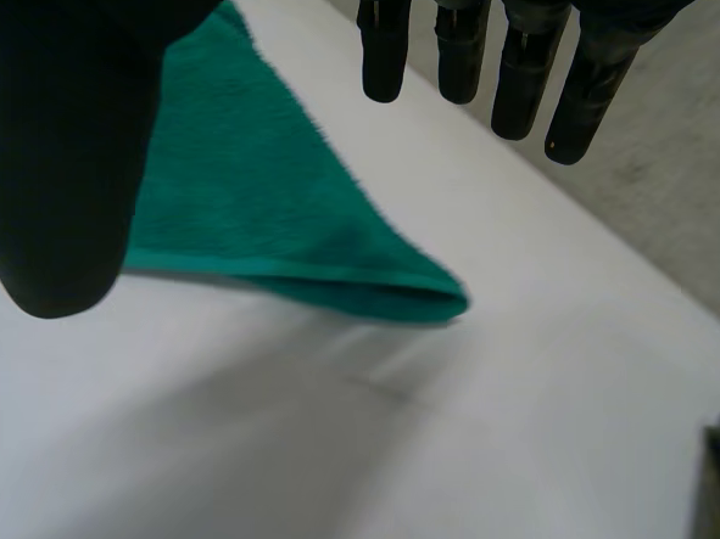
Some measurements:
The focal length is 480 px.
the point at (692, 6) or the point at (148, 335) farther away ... the point at (692, 6)
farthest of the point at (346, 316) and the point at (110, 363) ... the point at (346, 316)
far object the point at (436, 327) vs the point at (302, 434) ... the point at (436, 327)
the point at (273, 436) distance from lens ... 8 inches
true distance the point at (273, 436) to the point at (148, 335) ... 3 inches
